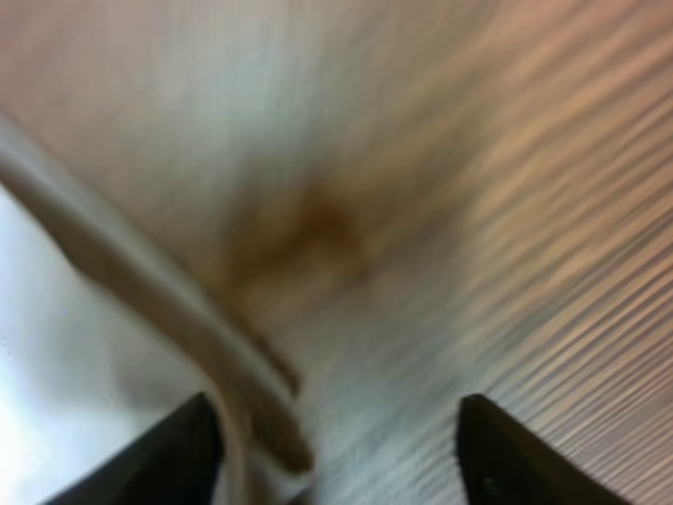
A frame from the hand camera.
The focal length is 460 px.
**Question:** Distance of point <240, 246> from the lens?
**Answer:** Point <240, 246> sits about 12.8 centimetres away.

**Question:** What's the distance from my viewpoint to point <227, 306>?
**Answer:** It's about 13.1 centimetres away.

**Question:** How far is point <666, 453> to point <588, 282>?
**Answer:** Roughly 6.8 centimetres in a straight line.

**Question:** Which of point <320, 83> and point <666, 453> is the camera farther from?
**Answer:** Point <666, 453> is more distant.

